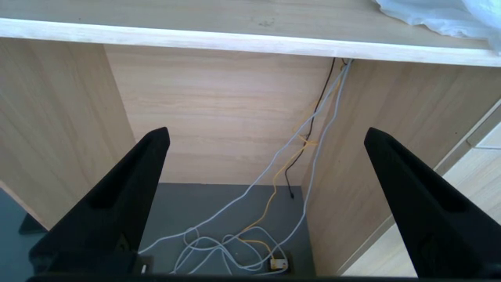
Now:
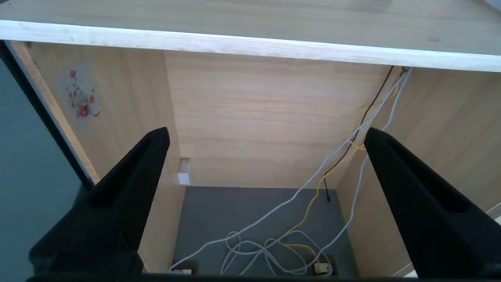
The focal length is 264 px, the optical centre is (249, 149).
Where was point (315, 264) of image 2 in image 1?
[270, 260]
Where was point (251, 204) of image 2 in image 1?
[213, 200]
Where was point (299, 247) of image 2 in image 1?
[256, 243]
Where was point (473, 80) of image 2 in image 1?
[394, 71]
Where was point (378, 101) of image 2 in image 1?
[326, 95]
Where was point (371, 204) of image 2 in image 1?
[324, 200]
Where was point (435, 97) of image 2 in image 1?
[368, 89]
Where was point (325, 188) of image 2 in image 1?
[287, 185]
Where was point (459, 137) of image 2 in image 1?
[383, 128]
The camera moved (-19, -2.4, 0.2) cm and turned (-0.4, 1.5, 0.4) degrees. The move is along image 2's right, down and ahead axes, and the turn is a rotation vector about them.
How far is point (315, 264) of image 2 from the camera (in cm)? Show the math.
Same point in image 1: (270, 260)
Lens distortion: small
Without the rotation = (270, 260) rotated by (0.4, -1.5, -0.4) degrees = (264, 258)
Parallax in x = 264 − 315 = -51 px
Pixels from centre = 264 − 249 = 15 px
Depth = (focal length × move right − pixels from centre × move ahead) / parallax = (264 × (-19) − 15 × 0.2) / (-51) = (-5016 − 3) / (-51) = -5019 / (-51) = 98.4 cm
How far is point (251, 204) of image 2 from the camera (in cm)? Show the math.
Same point in image 1: (213, 200)
Lens distortion: small
Without the rotation = (213, 200) rotated by (0.4, -1.5, -0.4) degrees = (206, 199)
Parallax in x = 206 − 251 = -45 px
Pixels from centre = 206 − 249 = -43 px
Depth = (focal length × move right − pixels from centre × move ahead) / parallax = (264 × (-19) − (-43) × 0.2) / (-45) = (-5016 − (-8.6)) / (-45) = -5007.4 / (-45) = 111.3 cm
